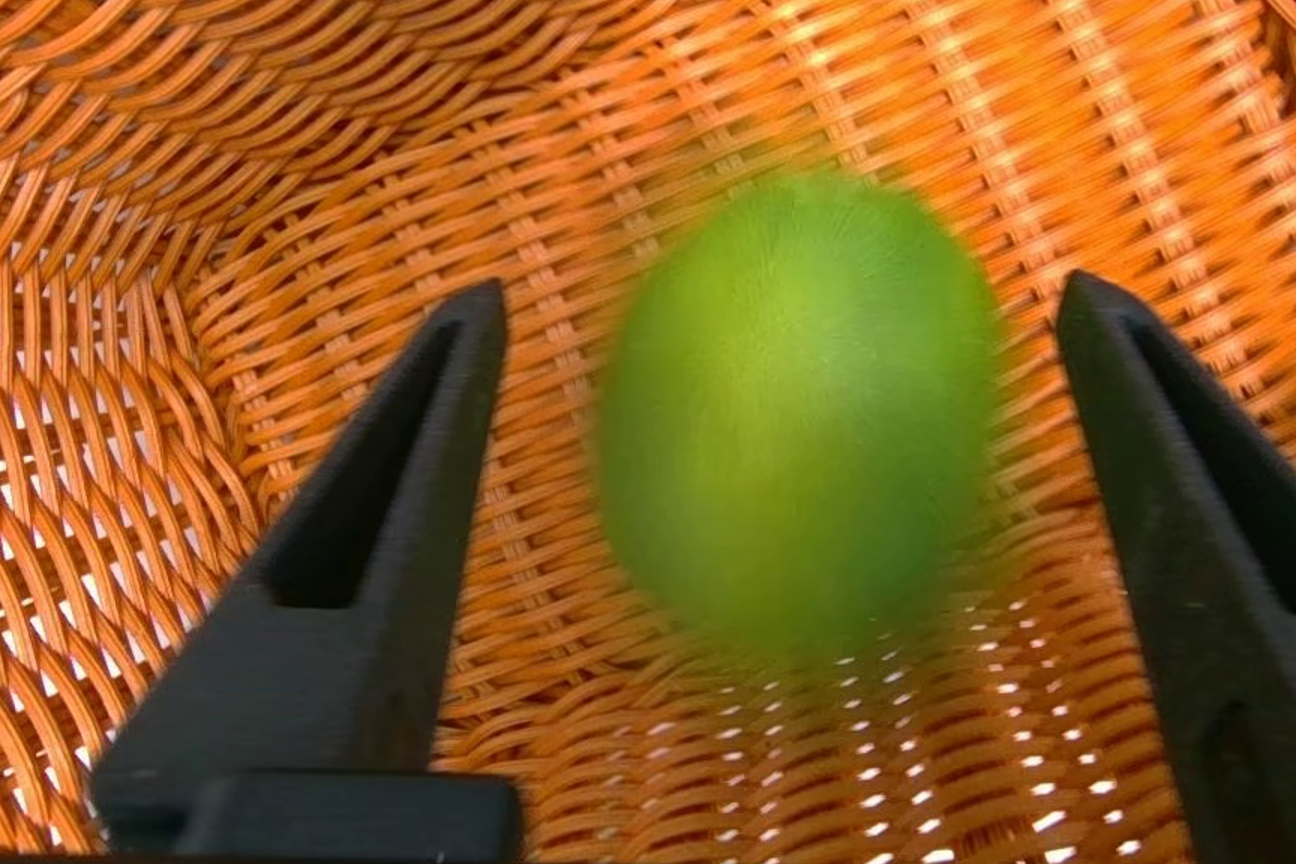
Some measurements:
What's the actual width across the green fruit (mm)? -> 74
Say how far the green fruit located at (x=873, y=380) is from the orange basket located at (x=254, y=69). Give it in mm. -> 126
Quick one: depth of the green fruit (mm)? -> 174
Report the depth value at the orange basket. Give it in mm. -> 177
